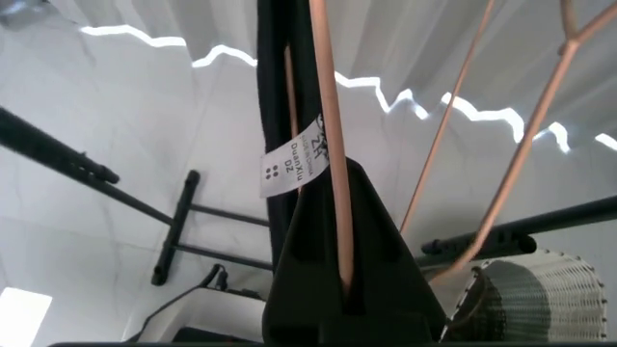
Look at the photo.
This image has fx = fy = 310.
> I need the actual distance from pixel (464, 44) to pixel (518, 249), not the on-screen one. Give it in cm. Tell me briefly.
78.8 cm or so.
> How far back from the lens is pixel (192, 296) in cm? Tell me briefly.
Maybe 81.1 cm.
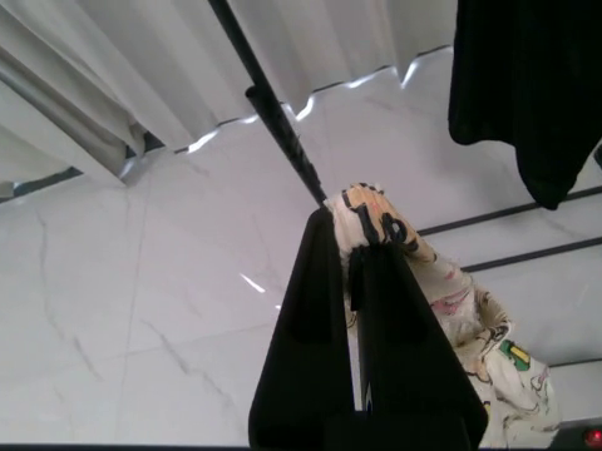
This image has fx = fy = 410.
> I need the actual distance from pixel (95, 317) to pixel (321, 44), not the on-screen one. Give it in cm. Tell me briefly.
124.6 cm or so.
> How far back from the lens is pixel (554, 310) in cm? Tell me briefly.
Maybe 98.8 cm.
